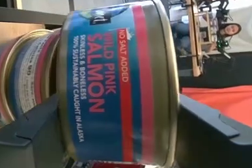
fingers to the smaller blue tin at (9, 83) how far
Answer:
roughly 0.072 metres
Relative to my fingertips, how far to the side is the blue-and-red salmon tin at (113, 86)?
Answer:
left 0.004 metres
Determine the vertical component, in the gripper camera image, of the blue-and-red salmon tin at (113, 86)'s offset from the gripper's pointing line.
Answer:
up 0.018 metres
